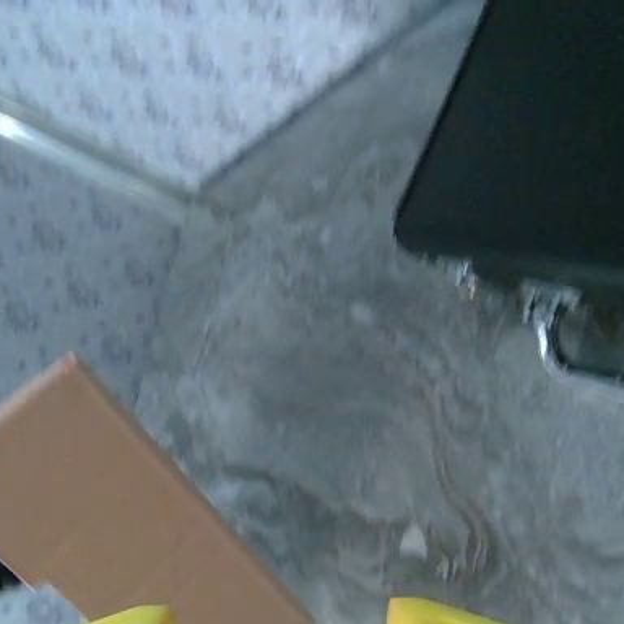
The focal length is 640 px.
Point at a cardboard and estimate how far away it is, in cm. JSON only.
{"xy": [90, 512], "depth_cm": 15.7}
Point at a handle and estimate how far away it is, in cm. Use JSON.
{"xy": [545, 307], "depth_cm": 29.6}
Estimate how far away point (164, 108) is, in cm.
74.7
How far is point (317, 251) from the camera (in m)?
0.55
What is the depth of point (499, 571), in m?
0.31
